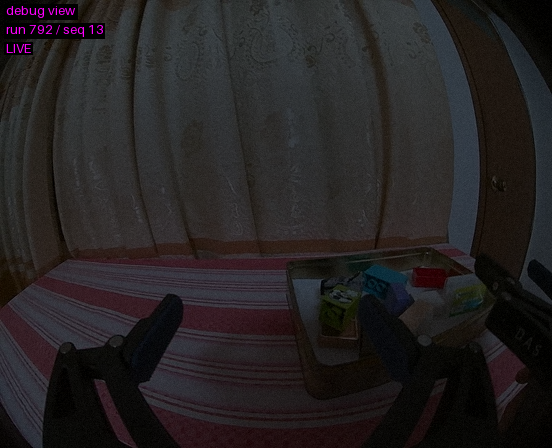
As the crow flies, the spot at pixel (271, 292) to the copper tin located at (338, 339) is 153 millimeters.
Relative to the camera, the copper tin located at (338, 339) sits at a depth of 192 millimeters.
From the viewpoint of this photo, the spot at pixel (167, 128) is 391 millimeters away.
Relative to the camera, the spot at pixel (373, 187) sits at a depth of 402 millimeters.
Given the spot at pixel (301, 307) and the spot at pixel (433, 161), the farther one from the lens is the spot at pixel (433, 161).
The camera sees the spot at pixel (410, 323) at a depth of 159 millimeters.
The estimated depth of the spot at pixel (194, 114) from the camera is 363 millimeters.
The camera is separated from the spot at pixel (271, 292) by 326 millimeters.
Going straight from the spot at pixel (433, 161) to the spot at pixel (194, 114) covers 550 millimeters.
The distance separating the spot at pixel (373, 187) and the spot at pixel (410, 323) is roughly 317 millimeters.
